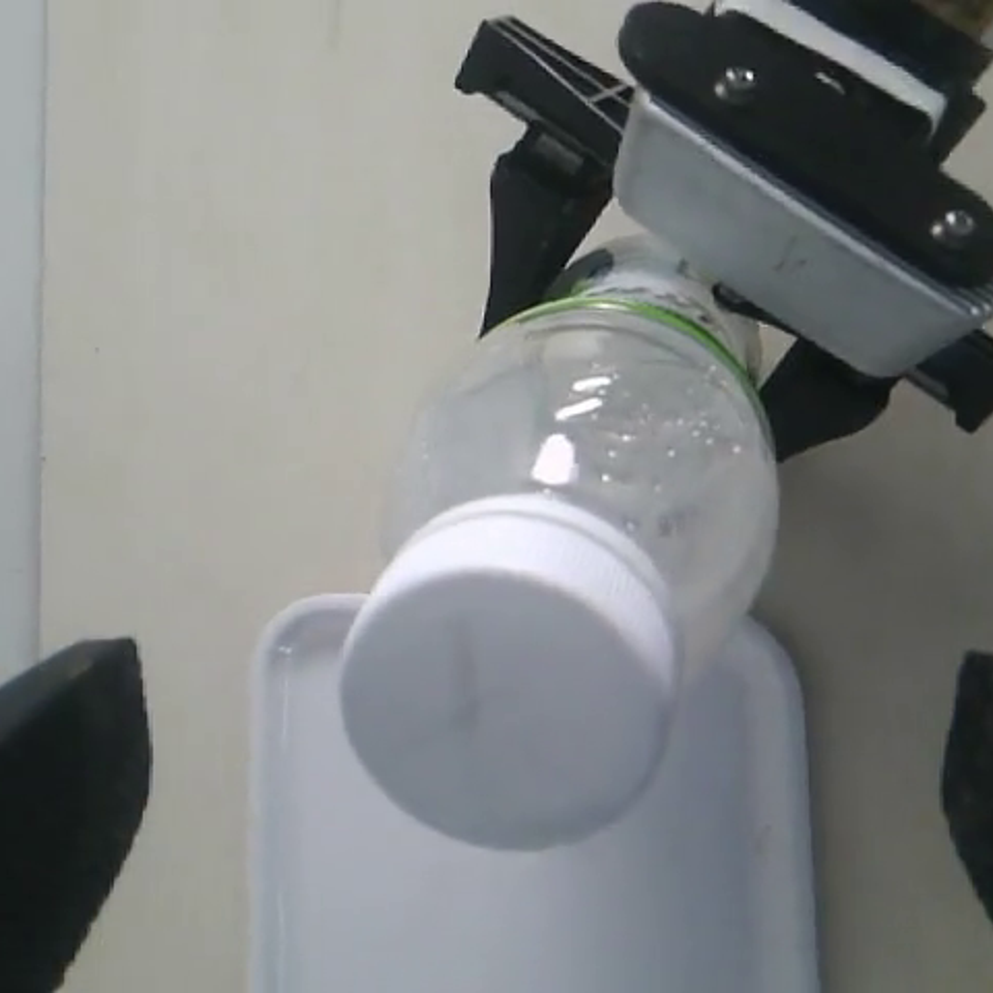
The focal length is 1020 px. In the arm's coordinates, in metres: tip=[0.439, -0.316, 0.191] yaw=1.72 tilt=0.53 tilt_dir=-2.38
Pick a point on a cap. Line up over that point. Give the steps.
Cap: at (505, 673)
Going straight down, the gripper lands at: (563, 722)
Offset right in the image ≈ -0.004 m
Offset up in the image ≈ 0.008 m
Image right, in the arm's axes = (cos(yaw), sin(yaw)) = (cos(1.72), sin(1.72)) = (-0.149, 0.989)
Image up, in the arm's axes = (-sin(yaw), cos(yaw)) = (-0.989, -0.149)
Move = offset right × image right + offset up × image up = -0.004 × (-0.149, 0.989) + 0.008 × (-0.989, -0.149) = (-0.007, -0.005) m
New position = tip + move = (0.439, -0.316) + (-0.007, -0.005) = (0.432, -0.321) m
Length of the move = √((-0.007)² + (-0.005)²) = 0.009 m
Lined up before the move (within 0.02 m)? 0.009 < 0.02, so yes
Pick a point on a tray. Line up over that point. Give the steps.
Tray: at (294, 867)
Going straight down, the gripper lands at: (563, 722)
Offset right in the image ≈ -0.167 m
Offset up in the image ≈ -0.099 m
Image right, in the arm's axes = (cos(yaw), sin(yaw)) = (cos(1.72), sin(1.72)) = (-0.149, 0.989)
Image up, in the arm's axes = (-sin(yaw), cos(yaw)) = (-0.989, -0.149)
Move = offset right × image right + offset up × image up = -0.167 × (-0.149, 0.989) + (-0.099) × (-0.989, -0.149) = (0.123, -0.150) m
New position = tip + move = (0.439, -0.316) + (0.123, -0.150) = (0.562, -0.466) m
Length of the move = √(0.123² + (-0.150)²) = 0.194 m
Lined up before the move (within 0.02 m)? 0.194 ≥ 0.02, so no
